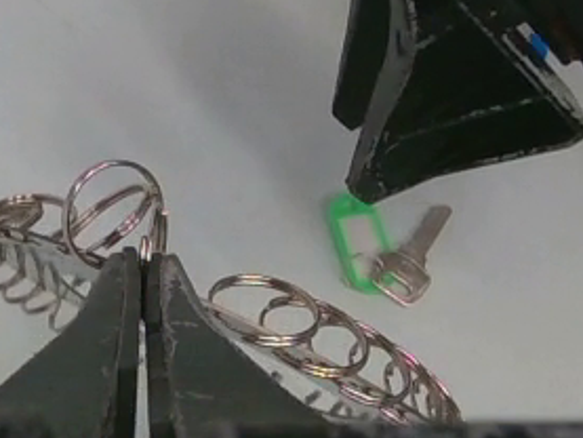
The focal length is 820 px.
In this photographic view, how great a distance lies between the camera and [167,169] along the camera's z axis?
0.394m

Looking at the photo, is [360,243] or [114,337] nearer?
[114,337]

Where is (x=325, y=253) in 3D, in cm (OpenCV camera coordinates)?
(1.4, 1.5, 38.0)

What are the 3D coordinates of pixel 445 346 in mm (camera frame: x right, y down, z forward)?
(63, 53, 366)

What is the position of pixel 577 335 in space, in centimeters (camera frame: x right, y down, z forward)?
(11.8, 4.8, 37.2)

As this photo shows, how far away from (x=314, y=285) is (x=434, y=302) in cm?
5.2

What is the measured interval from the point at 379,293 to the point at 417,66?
0.476 ft

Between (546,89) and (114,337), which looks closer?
(114,337)

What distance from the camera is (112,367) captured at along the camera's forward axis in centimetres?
9.2

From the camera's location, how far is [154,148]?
0.398 metres

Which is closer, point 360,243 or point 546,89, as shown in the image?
point 546,89

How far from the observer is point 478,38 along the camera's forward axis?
0.244 metres

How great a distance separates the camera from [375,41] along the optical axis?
0.298 metres

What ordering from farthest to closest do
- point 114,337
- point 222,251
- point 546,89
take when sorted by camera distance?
point 222,251
point 546,89
point 114,337

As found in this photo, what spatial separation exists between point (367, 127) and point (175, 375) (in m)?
0.201

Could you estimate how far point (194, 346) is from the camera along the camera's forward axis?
10.1 cm

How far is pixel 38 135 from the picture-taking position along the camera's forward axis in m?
0.397

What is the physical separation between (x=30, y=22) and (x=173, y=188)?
0.130 meters

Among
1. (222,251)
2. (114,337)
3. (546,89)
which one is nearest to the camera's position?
(114,337)

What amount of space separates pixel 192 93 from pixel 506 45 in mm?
201

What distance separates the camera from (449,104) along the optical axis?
267 millimetres

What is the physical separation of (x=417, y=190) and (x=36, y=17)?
21.9cm

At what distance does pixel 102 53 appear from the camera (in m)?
0.419
